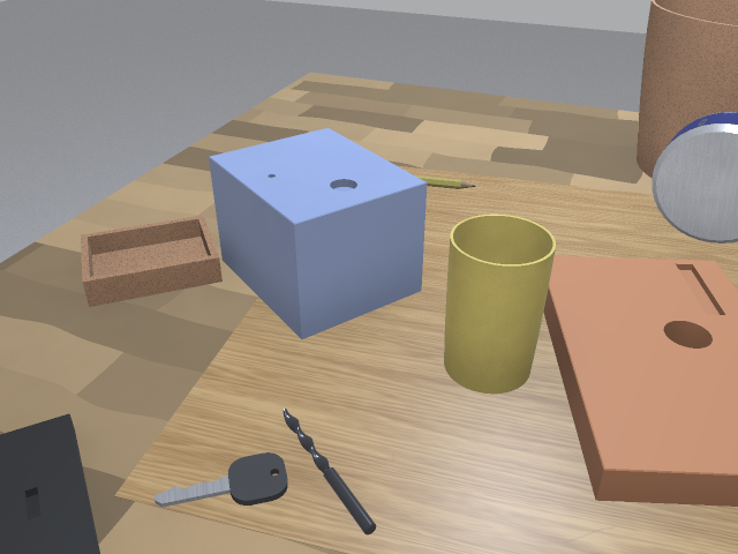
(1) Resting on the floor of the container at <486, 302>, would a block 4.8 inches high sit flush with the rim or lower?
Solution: No.
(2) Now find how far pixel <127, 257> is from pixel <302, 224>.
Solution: 6.5 inches.
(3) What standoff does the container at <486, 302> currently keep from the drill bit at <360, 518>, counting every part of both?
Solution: 3.3 inches.
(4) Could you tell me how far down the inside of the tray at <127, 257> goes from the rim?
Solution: 0.5 inches.
